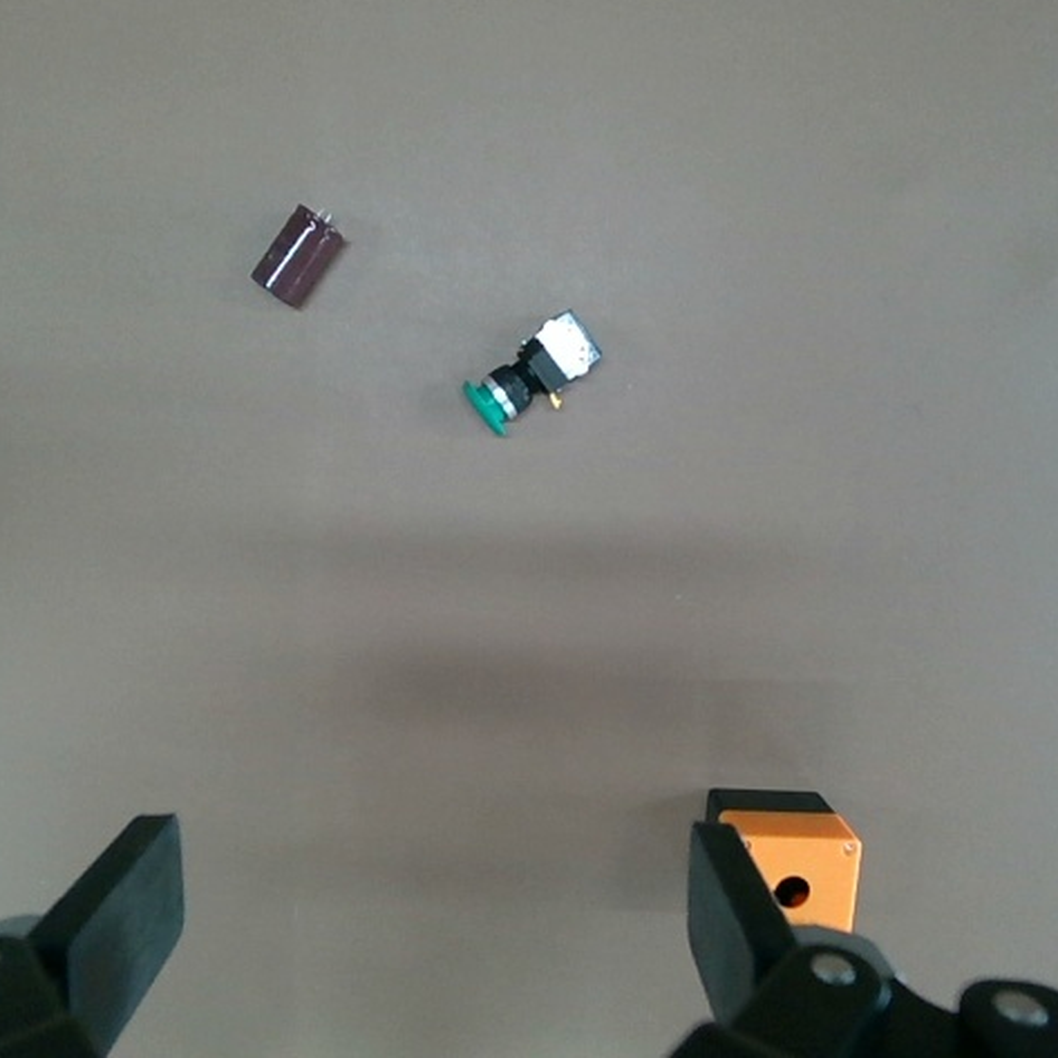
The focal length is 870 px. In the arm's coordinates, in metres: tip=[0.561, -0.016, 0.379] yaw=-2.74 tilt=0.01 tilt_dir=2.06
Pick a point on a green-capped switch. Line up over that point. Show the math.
Green-capped switch: at (531, 374)
Spot straight below the gripper: (476, 546)
Gap right in the image ≈ 0.033 m
Gap up in the image ≈ 0.104 m
Image right, in the arm's axes = (cos(yaw), sin(yaw)) = (cos(-2.74), sin(-2.74)) = (-0.920, -0.391)
Image up, in the arm's axes = (-sin(yaw), cos(yaw)) = (0.391, -0.920)
Move = gap right · image right + gap up · image up = 0.033 · (-0.920, -0.391) + 0.104 · (0.391, -0.920) = (0.010, -0.109) m
Target = tip + move = (0.561, -0.016) + (0.010, -0.109) = (0.571, -0.125) m
Length of the move = √(0.010² + (-0.109)²) = 0.109 m
Lined up before moving (within 0.02 m)? 0.109 ≥ 0.02, so no
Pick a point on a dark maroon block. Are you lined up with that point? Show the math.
Dark maroon block: at (296, 256)
Spot straight below the gripper: (476, 546)
Gap right in the image ≈ -0.100 m
Gap up in the image ≈ 0.172 m
Image right, in the arm's axes = (cos(yaw), sin(yaw)) = (cos(-2.74), sin(-2.74)) = (-0.920, -0.391)
Image up, in the arm's axes = (-sin(yaw), cos(yaw)) = (0.391, -0.920)
Move = gap right · image right + gap up · image up = -0.100 · (-0.920, -0.391) + 0.172 · (0.391, -0.920) = (0.159, -0.119) m
Target = tip + move = (0.561, -0.016) + (0.159, -0.119) = (0.720, -0.135) m
Length of the move = √(0.159² + (-0.119)²) = 0.199 m
Lined up (within 0.02 m)? 0.199 ≥ 0.02, so no
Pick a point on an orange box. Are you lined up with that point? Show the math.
Orange box: at (790, 864)
Spot straight below the gripper: (476, 546)
Gap right in the image ≈ 0.185 m
Gap up in the image ≈ -0.184 m
Image right, in the arm's axes = (cos(yaw), sin(yaw)) = (cos(-2.74), sin(-2.74)) = (-0.920, -0.391)
Image up, in the arm's axes = (-sin(yaw), cos(yaw)) = (0.391, -0.920)
Move = gap right · image right + gap up · image up = 0.185 · (-0.920, -0.391) + (-0.184) · (0.391, -0.920) = (-0.242, 0.097) m
Target = tip + move = (0.561, -0.016) + (-0.242, 0.097) = (0.319, 0.081) m
Length of the move = √((-0.242)² + 0.097²) = 0.261 m
Lined up (within 0.02 m)? 0.261 ≥ 0.02, so no
